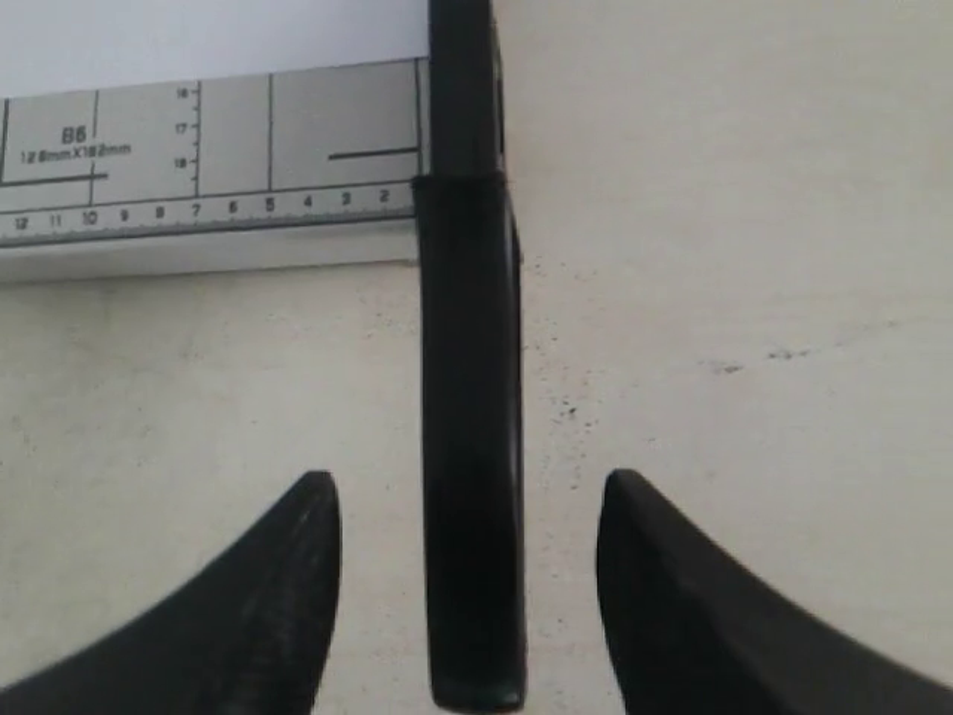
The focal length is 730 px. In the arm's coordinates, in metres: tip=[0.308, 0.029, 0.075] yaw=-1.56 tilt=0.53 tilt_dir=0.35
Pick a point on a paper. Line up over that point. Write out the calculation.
Paper: at (61, 45)
Spot straight below the gripper: (478, 517)
Offset right in the picture ≈ -0.129 m
Offset up in the picture ≈ 0.121 m
Picture right, in the arm's axes = (cos(yaw), sin(yaw)) = (cos(-1.56), sin(-1.56)) = (0.011, -1.000)
Picture up, in the arm's axes = (-sin(yaw), cos(yaw)) = (1.000, 0.011)
Move = offset right · picture right + offset up · picture up = -0.129 · (0.011, -1.000) + 0.121 · (1.000, 0.011) = (0.120, 0.130) m
Target = tip + move = (0.308, 0.029) + (0.120, 0.130) = (0.428, 0.159) m
Distance to move = √(0.120² + 0.130²) = 0.177 m
Already lined up (within 0.02 m)? 0.177 ≥ 0.02, so no
